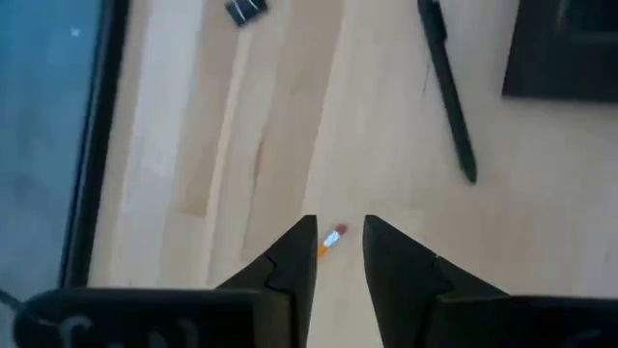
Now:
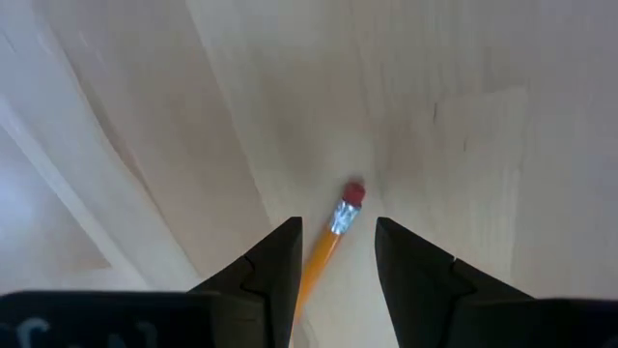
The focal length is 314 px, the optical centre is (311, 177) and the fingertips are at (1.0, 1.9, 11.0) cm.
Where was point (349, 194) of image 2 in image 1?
[339, 228]
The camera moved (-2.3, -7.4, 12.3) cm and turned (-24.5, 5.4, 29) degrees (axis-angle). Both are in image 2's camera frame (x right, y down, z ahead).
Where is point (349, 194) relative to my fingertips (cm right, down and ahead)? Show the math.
Same point in image 1: (339, 228)
Lens distortion: small
Corrected for the turn = (339, 228) rotated by (24.5, -5.4, -29) degrees = (298, 84)
Shift in y = 84 - 194 = -110 px
Pixels from centre = 84 - 177 = -93 px
Depth = (focal length * move down - pixels from centre * move ahead) / shift = (314 * (-7.4) - (-93) * 12.3) / (-110) = (-2323.6 - (-1143.9)) / (-110) = -1179.7 / (-110) = 10.7 cm
Right of the camera = (x - centre x) * depth / focal length = (349 - 311) * 10.7 / 314 = 1.3 cm
Down from the camera = (y - centre y) * depth / focal length = (194 - 177) * 10.7 / 314 = 0.6 cm
Offset = (right, down, depth) - fingertips = (1.3, 0.6, 10.7) - (1.0, 1.9, 11.0) = (0.3, -1.3, -0.3) cm
Is that point where the fingertips would close? maybe
